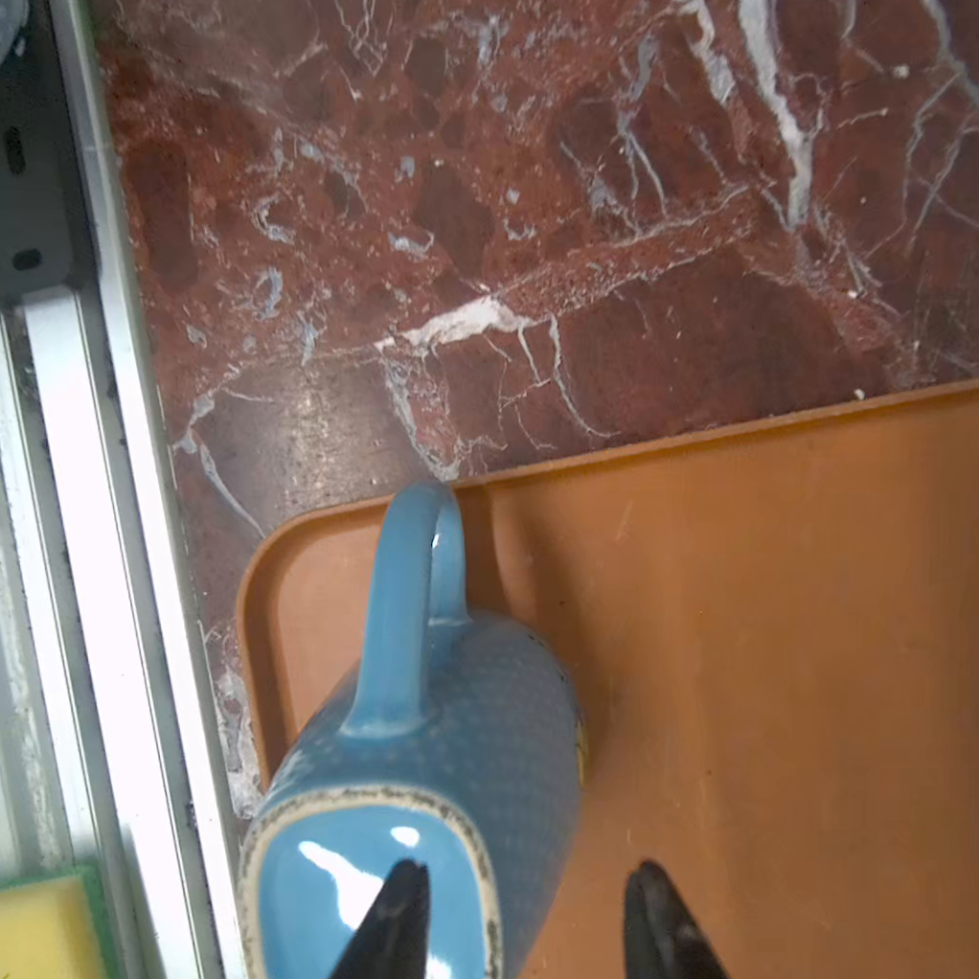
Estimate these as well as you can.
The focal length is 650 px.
Relative to my fingers, the mug is on my left.
Centering the claw on the handle means moving it 22 mm left and 8 mm up.
Along the gripper's pointing direction, the handle lies ahead of the fingertips by 67 mm.
